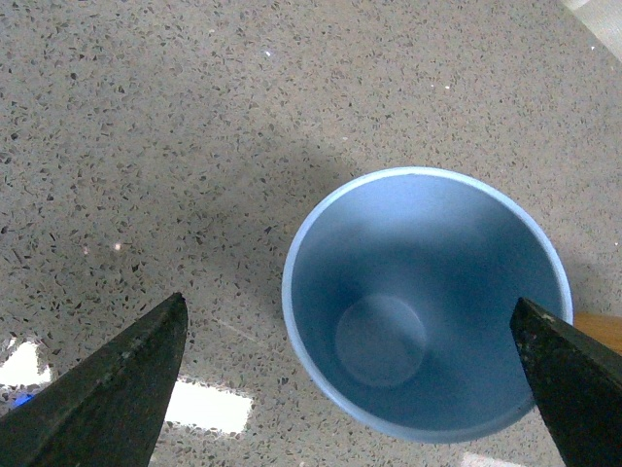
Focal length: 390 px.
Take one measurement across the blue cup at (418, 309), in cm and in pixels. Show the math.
Actual size ≈ 7.1 cm
Endpoints: (367, 424), (477, 181)
Apparent size = √((477 - 367)² + (424 - 181)²) = 267 px
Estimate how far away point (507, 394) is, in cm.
10.2
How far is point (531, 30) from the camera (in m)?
0.298
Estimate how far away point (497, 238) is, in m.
0.118
